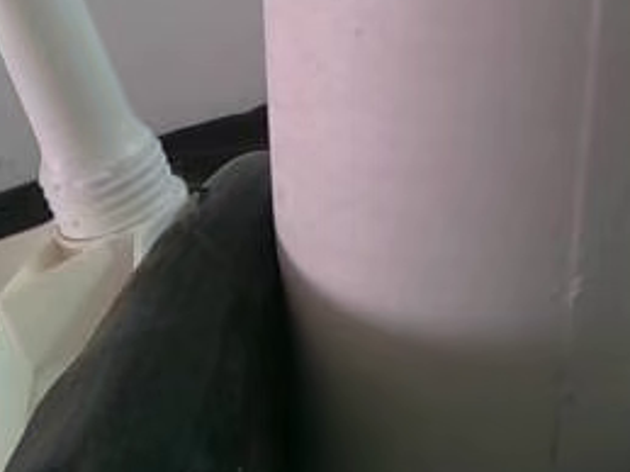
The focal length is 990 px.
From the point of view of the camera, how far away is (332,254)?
67 mm

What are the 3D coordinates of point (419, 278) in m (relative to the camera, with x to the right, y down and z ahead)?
(0.007, 0.003, 0.064)

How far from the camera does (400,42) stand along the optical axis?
0.060 m

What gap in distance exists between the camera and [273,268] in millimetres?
74

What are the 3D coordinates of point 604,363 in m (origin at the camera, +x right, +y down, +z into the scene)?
(0.019, 0.008, 0.064)

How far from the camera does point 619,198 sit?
0.195 ft

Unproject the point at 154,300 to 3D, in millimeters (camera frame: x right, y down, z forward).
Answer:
(-11, 4, 70)

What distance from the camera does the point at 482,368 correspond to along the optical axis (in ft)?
0.212

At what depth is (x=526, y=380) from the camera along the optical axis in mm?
64

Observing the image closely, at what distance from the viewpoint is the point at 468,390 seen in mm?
66

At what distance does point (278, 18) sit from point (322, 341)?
0.023m

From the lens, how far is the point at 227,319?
0.222 ft

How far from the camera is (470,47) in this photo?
2.28 inches
